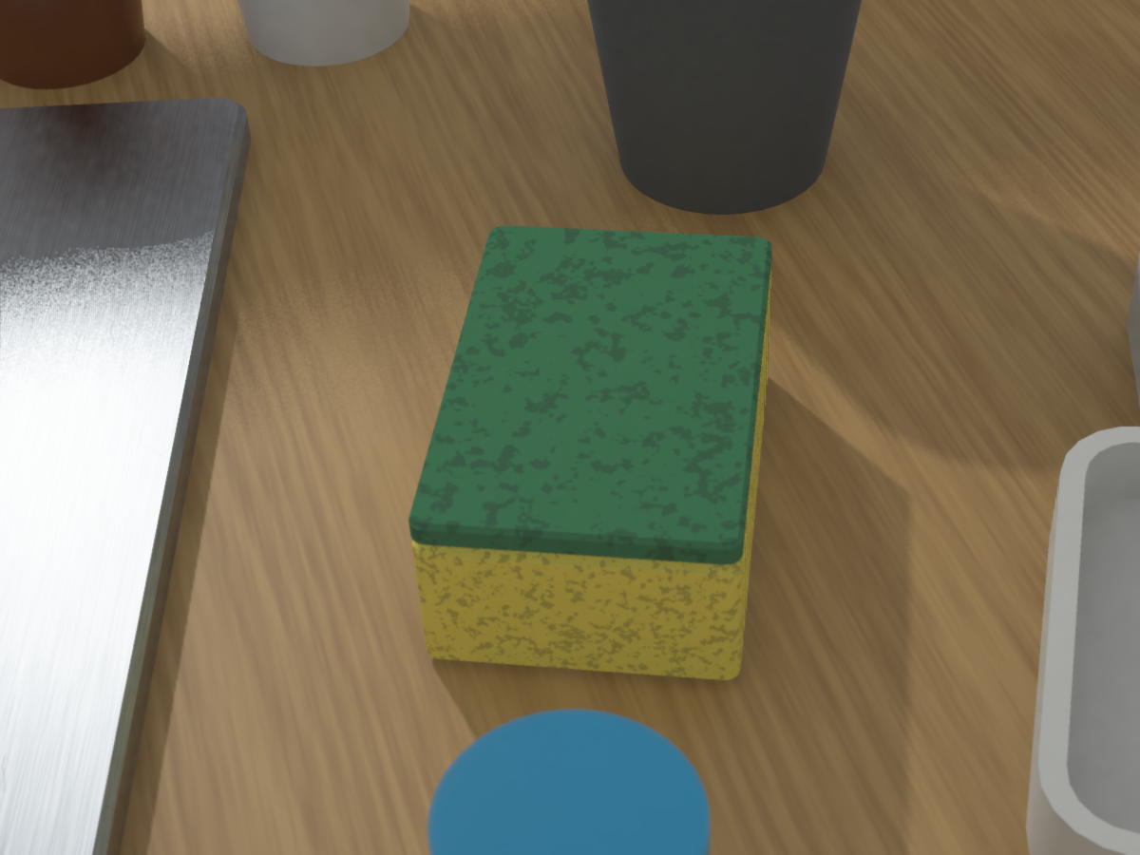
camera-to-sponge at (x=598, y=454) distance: 0.385 m
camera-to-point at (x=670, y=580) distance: 0.373 m
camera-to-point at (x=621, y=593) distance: 0.377 m
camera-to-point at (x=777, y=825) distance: 0.365 m
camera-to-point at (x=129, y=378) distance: 0.454 m
